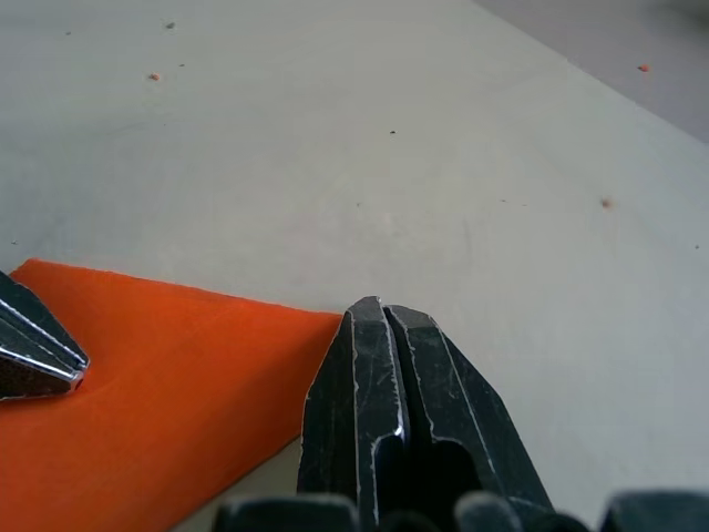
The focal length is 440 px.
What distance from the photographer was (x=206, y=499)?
0.263 ft

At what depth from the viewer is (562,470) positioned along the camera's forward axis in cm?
8.6

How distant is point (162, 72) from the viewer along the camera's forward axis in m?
0.144

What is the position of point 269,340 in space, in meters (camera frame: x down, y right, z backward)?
(0.017, -0.019, -0.096)

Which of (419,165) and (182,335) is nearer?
(182,335)

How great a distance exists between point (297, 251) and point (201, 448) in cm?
5.1

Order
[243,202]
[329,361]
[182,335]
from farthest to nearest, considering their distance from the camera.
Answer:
[243,202], [182,335], [329,361]

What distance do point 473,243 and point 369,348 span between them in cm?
5.9

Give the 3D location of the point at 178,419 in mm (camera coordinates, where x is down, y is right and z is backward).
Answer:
(31, -35, -86)

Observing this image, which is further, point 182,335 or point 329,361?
point 182,335

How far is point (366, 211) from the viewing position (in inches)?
4.79

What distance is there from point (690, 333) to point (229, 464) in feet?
0.367

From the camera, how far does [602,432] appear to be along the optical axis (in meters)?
0.092

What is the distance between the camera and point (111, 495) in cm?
7.9

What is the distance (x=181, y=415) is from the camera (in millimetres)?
86

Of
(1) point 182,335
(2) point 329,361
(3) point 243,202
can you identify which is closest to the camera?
(2) point 329,361

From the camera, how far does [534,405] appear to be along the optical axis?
0.094 m

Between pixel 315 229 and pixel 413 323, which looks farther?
pixel 315 229

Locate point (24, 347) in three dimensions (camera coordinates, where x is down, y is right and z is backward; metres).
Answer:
(0.016, -0.065, -0.084)

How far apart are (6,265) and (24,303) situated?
1.8 centimetres

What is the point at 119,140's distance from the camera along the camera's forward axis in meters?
0.125

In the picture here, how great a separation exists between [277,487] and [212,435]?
0.017m
